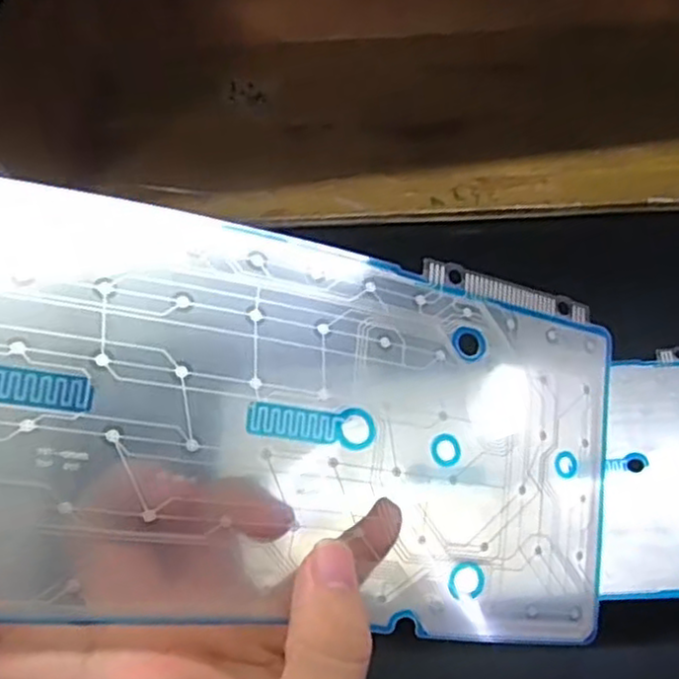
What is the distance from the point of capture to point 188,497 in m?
0.187

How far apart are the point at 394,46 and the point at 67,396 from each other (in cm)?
38.4

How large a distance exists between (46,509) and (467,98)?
0.380 metres

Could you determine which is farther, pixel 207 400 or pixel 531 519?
pixel 531 519

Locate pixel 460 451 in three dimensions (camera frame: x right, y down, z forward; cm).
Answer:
(3.7, 3.5, 21.1)

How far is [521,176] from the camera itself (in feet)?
1.417

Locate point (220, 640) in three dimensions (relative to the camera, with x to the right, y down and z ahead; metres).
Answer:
(-0.034, 0.089, 0.204)

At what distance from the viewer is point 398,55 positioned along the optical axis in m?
0.494

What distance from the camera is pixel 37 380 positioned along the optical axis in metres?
0.186

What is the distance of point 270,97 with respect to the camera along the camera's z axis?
499 mm

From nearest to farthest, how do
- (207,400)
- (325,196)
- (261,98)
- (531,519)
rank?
(207,400)
(531,519)
(325,196)
(261,98)

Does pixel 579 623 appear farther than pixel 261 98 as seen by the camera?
No

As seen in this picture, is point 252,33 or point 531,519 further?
point 252,33

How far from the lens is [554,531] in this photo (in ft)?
0.711

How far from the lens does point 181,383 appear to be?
193 mm

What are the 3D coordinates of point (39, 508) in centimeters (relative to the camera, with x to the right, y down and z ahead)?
(-7.1, 4.2, 17.9)

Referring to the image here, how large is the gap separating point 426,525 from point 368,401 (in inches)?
1.59

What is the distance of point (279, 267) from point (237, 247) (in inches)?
0.49

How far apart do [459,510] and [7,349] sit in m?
0.126

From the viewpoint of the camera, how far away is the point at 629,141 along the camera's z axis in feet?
1.434

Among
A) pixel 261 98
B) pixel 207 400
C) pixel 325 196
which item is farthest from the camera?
pixel 261 98

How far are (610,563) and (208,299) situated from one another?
196mm

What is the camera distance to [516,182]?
430 mm
